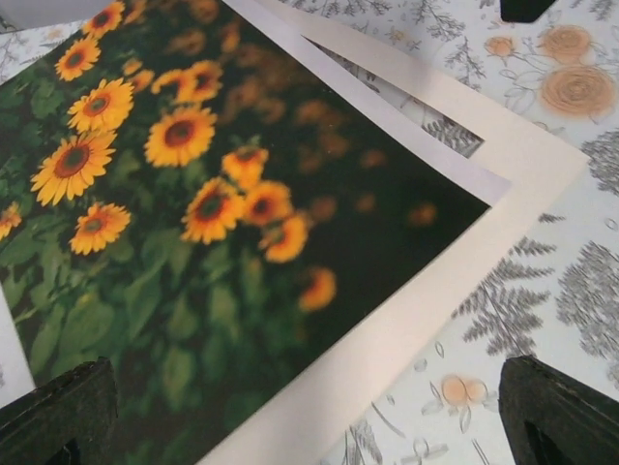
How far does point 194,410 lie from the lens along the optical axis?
219 millimetres

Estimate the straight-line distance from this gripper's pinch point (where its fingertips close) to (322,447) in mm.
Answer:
125

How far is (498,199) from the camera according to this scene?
9.15 inches

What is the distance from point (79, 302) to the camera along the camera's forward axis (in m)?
0.264

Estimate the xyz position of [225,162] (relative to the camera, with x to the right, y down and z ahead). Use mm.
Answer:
(-58, -48, 288)

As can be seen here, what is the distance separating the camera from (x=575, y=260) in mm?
212

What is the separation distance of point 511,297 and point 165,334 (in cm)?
18.9

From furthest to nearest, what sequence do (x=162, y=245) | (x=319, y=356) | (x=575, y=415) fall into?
1. (x=162, y=245)
2. (x=319, y=356)
3. (x=575, y=415)

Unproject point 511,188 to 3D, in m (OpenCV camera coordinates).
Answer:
(0.112, -0.025, 0.235)

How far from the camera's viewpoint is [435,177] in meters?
0.246

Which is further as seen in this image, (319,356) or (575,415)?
(319,356)

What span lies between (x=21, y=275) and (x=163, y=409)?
0.151 meters

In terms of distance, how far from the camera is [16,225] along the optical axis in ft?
1.003

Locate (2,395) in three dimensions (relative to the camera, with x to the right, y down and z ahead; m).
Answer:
(-0.187, 0.099, 0.247)

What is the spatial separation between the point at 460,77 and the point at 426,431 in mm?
216

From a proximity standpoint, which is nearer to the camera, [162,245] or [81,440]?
[81,440]

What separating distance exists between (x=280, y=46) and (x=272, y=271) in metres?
0.188

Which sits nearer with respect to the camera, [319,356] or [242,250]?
[319,356]

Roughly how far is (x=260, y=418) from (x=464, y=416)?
0.098m

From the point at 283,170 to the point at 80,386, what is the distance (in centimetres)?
20.8

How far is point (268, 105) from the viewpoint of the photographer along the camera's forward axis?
302 mm

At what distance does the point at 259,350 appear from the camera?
0.225 meters

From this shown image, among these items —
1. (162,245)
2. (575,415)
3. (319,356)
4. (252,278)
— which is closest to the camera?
(575,415)

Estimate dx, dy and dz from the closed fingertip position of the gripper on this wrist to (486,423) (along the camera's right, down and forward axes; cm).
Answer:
(8.0, 5.2, 9.5)

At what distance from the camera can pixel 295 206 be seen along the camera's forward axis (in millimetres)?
260

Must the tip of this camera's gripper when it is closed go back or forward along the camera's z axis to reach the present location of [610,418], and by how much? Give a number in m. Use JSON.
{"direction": "back", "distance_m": 0.031}

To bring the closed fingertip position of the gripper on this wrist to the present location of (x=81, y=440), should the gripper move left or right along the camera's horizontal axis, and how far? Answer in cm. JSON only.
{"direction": "left", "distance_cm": 4.5}
